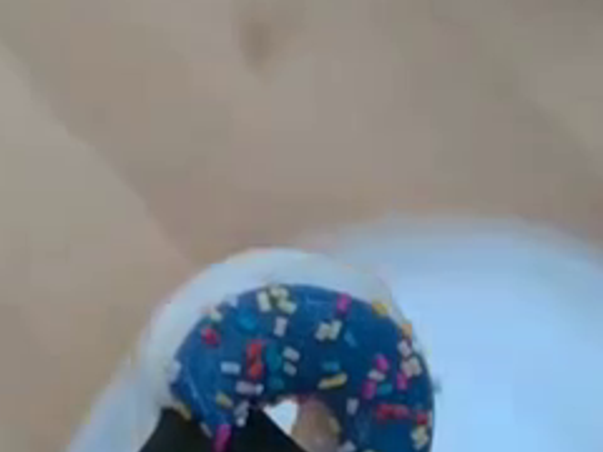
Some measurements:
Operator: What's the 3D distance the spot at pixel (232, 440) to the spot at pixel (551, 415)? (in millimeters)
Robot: 151 millimeters
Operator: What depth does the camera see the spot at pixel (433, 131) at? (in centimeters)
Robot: 22.8 centimeters
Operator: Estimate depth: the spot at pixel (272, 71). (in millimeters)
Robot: 220 millimeters
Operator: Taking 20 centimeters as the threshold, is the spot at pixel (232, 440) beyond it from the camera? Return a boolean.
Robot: False
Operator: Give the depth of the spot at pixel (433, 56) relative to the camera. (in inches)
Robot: 9.0 inches
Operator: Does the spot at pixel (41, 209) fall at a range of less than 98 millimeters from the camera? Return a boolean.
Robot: False
